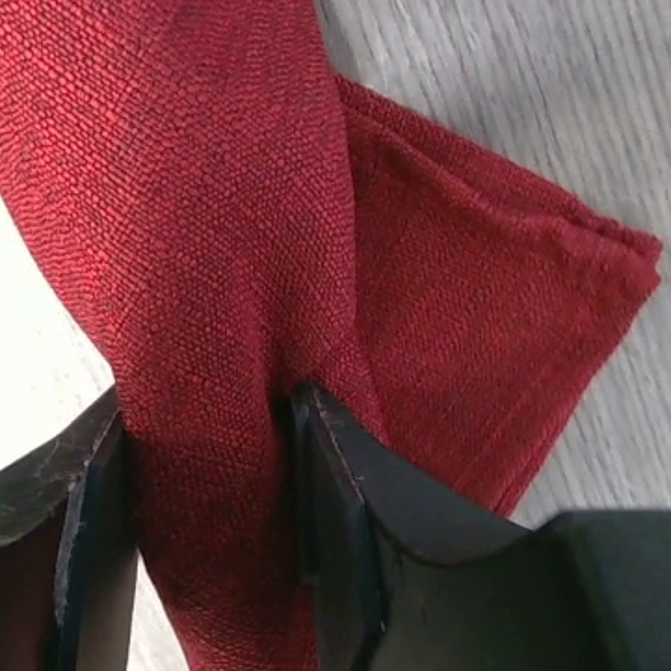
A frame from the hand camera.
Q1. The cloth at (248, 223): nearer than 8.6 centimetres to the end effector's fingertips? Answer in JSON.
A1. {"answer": true}

